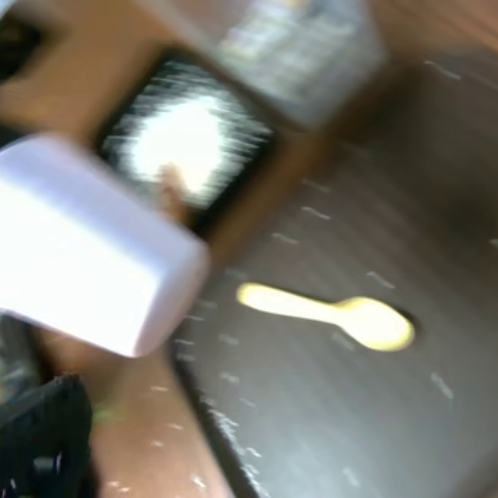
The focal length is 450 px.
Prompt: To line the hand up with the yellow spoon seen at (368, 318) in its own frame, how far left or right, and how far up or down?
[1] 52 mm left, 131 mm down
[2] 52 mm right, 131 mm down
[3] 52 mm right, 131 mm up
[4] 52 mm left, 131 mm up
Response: [2]

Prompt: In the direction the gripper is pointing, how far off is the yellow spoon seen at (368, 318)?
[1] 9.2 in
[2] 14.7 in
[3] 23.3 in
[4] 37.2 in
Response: [1]

